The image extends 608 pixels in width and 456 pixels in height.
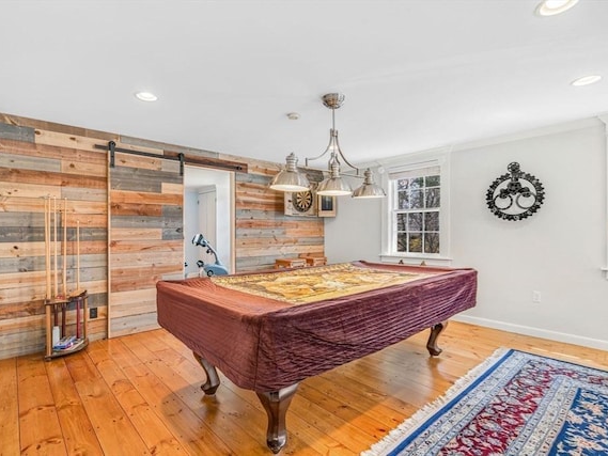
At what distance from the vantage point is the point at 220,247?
245 inches

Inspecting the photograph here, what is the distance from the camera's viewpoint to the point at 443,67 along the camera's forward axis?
2.23 meters

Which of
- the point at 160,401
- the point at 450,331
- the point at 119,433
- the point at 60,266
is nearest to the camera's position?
the point at 119,433

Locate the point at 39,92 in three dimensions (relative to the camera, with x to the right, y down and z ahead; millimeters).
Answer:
(-2084, -1065, 2477)

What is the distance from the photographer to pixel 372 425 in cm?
201

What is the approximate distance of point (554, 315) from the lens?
359 cm

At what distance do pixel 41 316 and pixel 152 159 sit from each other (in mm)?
2002

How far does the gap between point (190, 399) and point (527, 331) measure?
11.9 feet

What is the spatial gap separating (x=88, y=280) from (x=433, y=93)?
12.5 feet

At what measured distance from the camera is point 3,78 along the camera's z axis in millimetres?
2241

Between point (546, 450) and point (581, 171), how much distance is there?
2852 mm

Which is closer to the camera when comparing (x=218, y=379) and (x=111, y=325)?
(x=218, y=379)

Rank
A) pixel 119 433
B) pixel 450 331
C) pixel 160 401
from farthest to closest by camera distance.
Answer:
1. pixel 450 331
2. pixel 160 401
3. pixel 119 433

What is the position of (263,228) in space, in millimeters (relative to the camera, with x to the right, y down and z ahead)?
(-633, 1, 4984)

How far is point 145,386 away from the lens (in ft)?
8.09

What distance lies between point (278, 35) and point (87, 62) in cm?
128

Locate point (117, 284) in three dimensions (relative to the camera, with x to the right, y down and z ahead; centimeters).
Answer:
(-210, 63, 356)

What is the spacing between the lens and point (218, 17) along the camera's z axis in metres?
1.66

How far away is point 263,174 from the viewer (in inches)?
196

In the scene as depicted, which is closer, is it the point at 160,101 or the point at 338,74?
the point at 338,74

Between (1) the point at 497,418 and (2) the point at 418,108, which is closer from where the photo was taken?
(1) the point at 497,418

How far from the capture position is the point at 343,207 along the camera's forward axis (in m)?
5.65

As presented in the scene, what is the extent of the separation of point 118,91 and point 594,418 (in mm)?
3992
